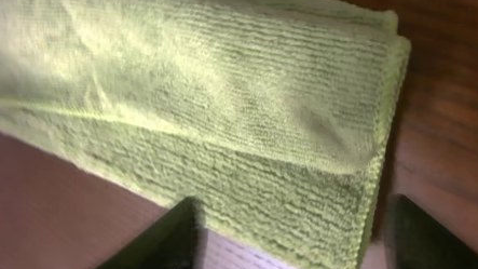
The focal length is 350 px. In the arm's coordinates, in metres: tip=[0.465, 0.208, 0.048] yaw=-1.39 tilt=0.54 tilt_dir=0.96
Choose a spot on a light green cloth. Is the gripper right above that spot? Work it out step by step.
Light green cloth: pixel (203, 82)
Going straight down, the gripper lands at: (334, 179)
Gap right in the image ≈ -0.049 m
Gap up in the image ≈ 0.036 m
Image right, in the arm's axes = (cos(yaw), sin(yaw)) = (cos(-1.39), sin(-1.39)) = (0.180, -0.984)
Image up, in the arm's axes = (-sin(yaw), cos(yaw)) = (0.984, 0.180)
Move = gap right × image right + gap up × image up = -0.049 × (0.180, -0.984) + 0.036 × (0.984, 0.180) = (0.027, 0.055) m
New position = tip + move = (0.465, 0.208) + (0.027, 0.055) = (0.492, 0.263) m
Length of the move = √(0.027² + 0.055²) = 0.061 m
Lined up (within 0.02 m)? 0.061 ≥ 0.02, so no
